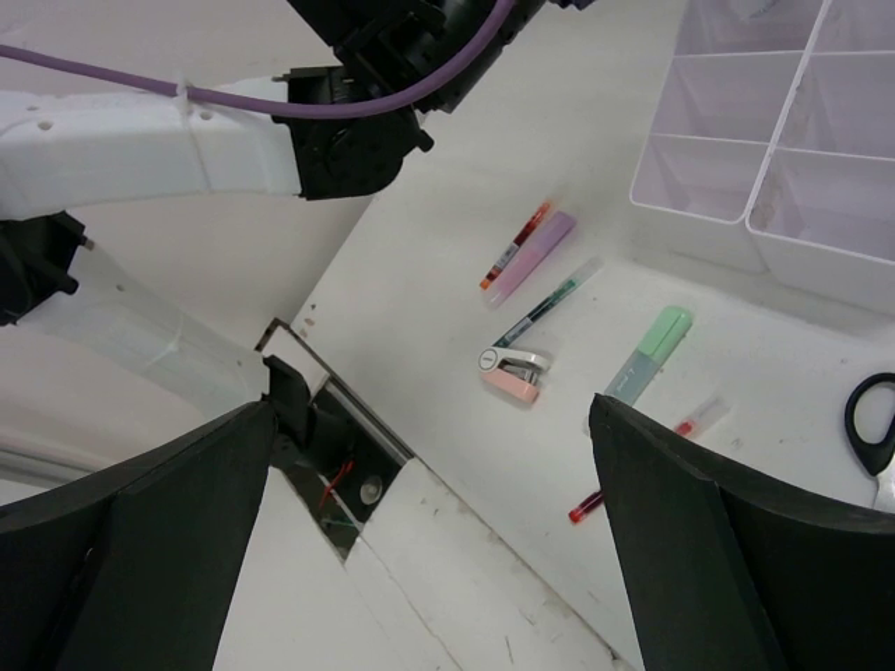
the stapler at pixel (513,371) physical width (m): 0.04
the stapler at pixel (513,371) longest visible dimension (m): 0.06
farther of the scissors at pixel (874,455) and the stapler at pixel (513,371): stapler
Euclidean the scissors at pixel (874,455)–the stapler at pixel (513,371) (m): 0.26
